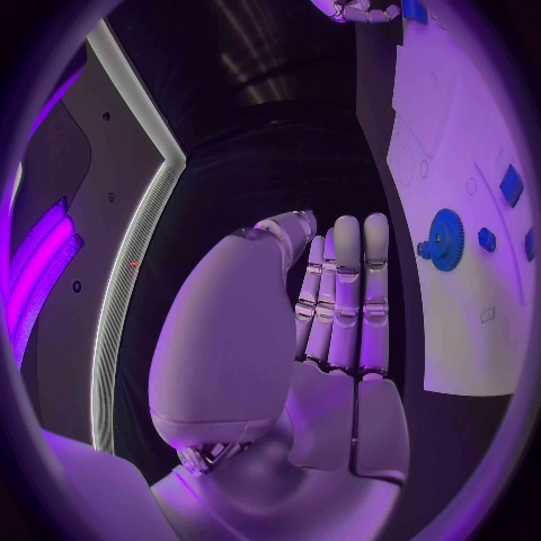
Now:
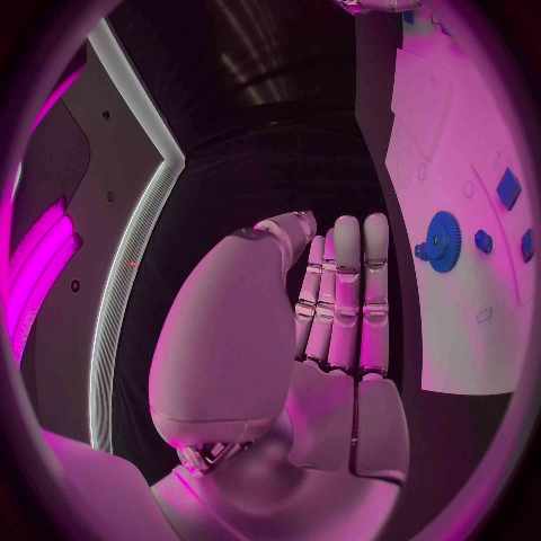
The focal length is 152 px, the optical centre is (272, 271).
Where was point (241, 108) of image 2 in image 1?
[242, 108]
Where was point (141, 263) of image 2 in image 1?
[142, 263]
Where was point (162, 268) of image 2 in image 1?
[164, 268]
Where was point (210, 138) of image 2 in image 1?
[210, 137]
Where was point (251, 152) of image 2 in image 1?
[252, 152]
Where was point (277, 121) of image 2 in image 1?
[278, 120]
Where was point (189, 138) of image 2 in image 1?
[190, 138]
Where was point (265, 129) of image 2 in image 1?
[265, 128]
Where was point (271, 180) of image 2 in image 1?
[271, 180]
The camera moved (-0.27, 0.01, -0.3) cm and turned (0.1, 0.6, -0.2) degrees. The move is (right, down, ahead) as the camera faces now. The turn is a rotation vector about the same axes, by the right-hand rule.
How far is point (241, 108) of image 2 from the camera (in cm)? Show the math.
Same point in image 1: (242, 108)
Lens distortion: too large to triangulate
Depth by eye: about 103.3 cm
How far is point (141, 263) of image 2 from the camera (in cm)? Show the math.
Same point in image 1: (142, 263)
Lens distortion: too large to triangulate
Depth by eye: about 104.6 cm
